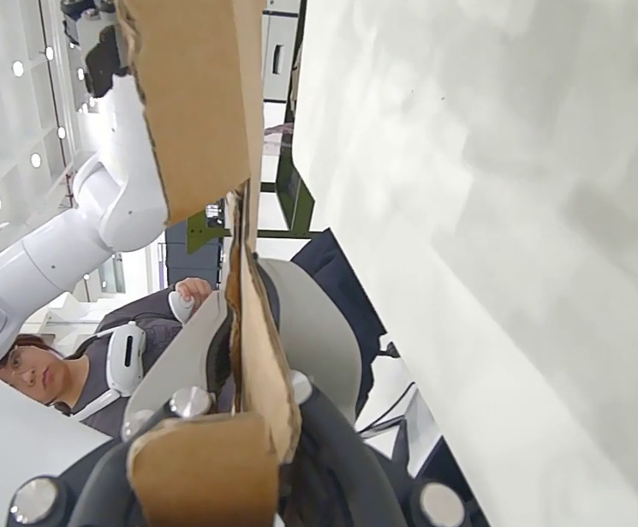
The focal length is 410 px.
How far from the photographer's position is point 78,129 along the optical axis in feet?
21.369

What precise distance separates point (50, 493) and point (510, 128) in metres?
0.239

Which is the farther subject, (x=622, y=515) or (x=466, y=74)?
(x=466, y=74)

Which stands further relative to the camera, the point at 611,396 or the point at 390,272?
the point at 390,272

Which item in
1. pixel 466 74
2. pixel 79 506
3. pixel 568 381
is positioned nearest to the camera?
pixel 79 506

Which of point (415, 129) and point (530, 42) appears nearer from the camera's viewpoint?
point (530, 42)

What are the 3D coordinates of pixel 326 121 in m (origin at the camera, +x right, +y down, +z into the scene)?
(0.005, -0.175, 0.514)

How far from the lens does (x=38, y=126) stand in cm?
597.9

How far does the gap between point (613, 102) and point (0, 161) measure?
6983 mm

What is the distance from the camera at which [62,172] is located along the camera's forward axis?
6514 millimetres

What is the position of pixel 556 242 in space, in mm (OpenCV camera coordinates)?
(104, -10, 194)

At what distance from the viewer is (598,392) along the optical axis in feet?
0.562

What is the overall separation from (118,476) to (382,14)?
0.397 meters

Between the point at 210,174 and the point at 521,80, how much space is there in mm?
187

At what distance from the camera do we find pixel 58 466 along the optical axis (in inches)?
13.30

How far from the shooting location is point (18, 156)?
5.506 meters

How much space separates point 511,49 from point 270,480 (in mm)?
234

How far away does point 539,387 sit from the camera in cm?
20.1

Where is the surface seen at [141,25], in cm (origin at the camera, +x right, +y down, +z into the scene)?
(-3.1, -4.2, 6.7)

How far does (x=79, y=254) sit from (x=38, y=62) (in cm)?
759.0

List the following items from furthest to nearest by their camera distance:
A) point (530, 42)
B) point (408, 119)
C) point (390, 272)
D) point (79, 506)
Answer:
point (390, 272)
point (408, 119)
point (530, 42)
point (79, 506)

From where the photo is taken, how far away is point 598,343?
6.79 inches

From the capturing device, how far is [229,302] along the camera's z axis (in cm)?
11.6
